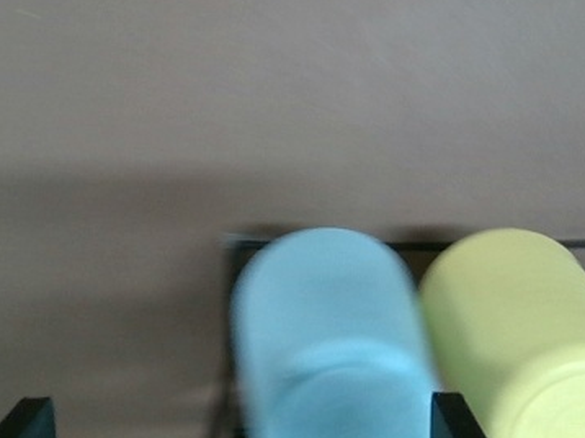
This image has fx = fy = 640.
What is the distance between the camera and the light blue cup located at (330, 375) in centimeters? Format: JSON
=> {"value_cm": 19.5}
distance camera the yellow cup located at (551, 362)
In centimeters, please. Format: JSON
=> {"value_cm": 18.4}
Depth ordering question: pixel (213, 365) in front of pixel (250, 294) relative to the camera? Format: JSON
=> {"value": false}
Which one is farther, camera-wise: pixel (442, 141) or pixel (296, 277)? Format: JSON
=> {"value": "pixel (442, 141)"}
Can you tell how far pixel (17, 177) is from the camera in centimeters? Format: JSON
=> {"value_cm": 34.0}
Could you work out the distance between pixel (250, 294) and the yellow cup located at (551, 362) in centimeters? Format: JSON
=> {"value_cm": 11.1}
